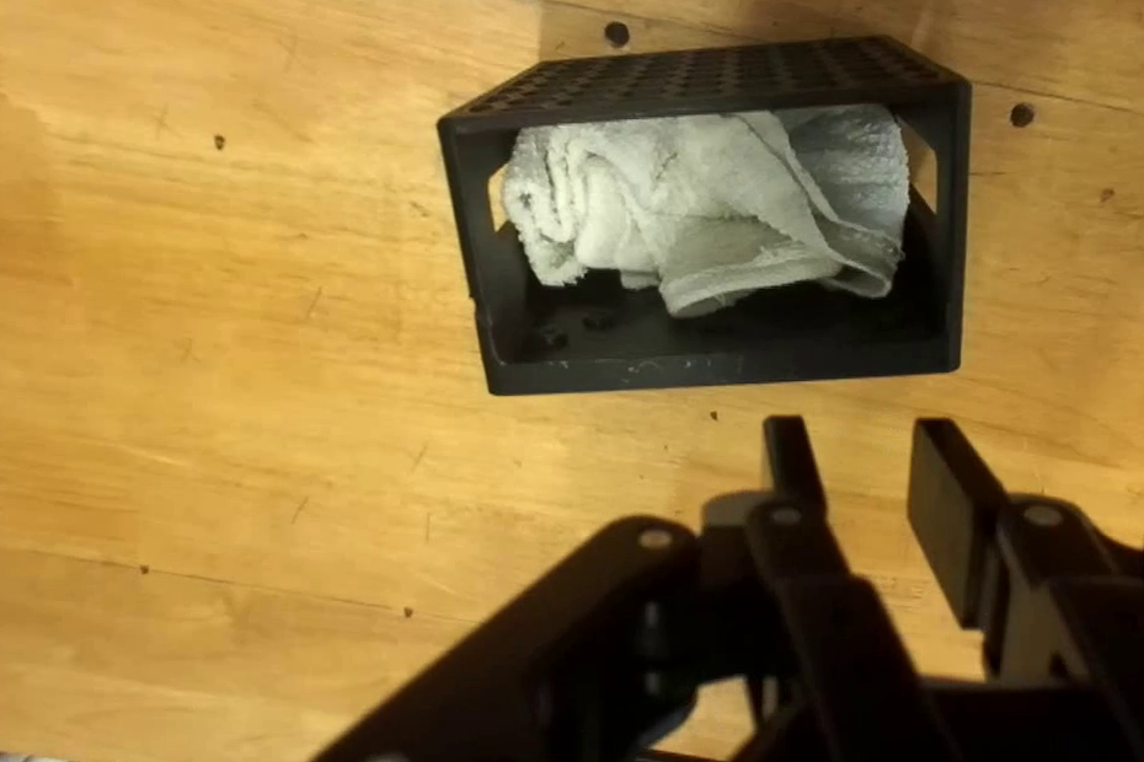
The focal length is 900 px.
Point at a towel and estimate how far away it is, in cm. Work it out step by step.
Pixel: (736, 203)
Edge pixels: (516, 228), (906, 200)
Apparent size = √((906 - 516)² + (228 - 200)²) = 391 px
Physical size ≈ 11.8 cm
Distance = focal length · physical size / apparent size = 900 · 11.8 / 391 = 27.2 cm
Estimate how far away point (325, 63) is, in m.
0.352
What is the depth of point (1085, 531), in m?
0.126
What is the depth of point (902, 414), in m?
0.406
